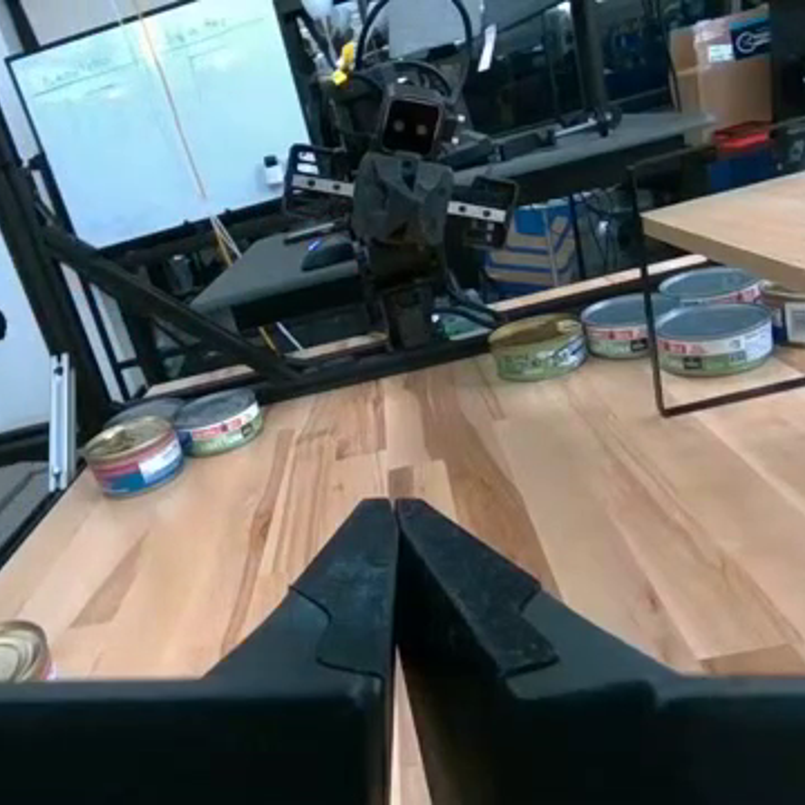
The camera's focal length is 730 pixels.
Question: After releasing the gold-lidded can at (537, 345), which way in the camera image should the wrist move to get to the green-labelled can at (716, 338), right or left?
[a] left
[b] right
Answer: b

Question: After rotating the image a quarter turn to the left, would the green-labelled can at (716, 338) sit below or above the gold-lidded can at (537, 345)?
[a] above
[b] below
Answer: a

